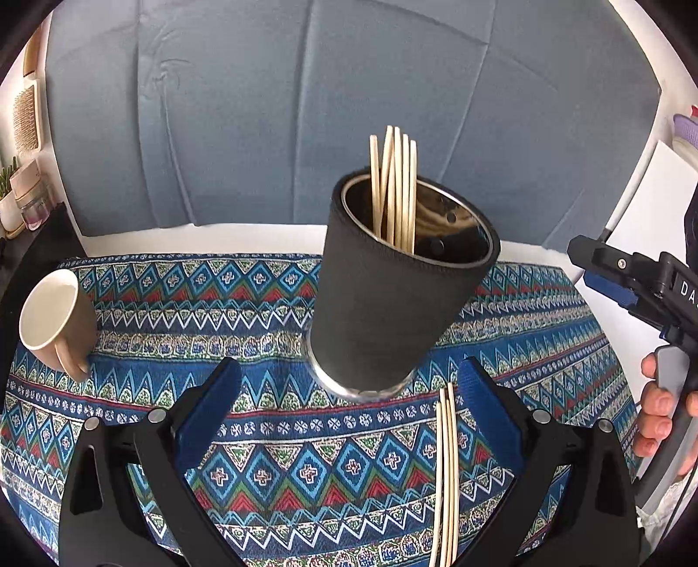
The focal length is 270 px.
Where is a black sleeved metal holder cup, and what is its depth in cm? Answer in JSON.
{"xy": [384, 302], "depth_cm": 16.0}
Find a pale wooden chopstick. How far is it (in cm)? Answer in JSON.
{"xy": [439, 416], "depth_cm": 23.0}
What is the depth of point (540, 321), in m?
0.357
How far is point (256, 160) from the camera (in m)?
0.294
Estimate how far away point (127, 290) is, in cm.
24.6
